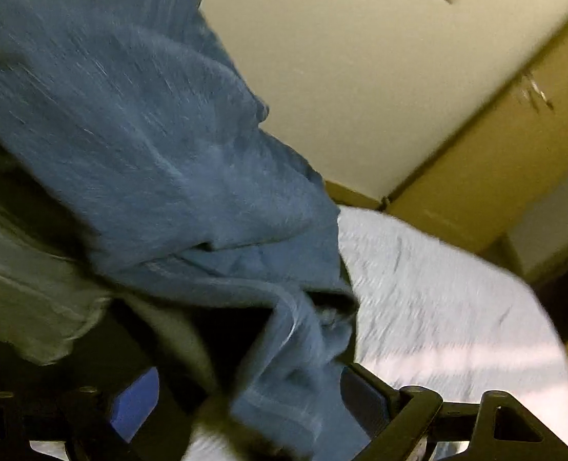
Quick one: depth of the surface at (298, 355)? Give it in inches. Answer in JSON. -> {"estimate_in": 7.6}
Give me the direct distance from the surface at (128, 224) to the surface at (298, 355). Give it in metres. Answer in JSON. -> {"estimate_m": 0.109}
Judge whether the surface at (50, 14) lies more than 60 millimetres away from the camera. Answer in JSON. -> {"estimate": true}
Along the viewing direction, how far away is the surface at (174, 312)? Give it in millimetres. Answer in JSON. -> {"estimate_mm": 194}
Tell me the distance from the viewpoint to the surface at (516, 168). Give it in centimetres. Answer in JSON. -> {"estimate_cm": 156.7}
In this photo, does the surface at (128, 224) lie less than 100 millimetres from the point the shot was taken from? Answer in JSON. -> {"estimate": false}
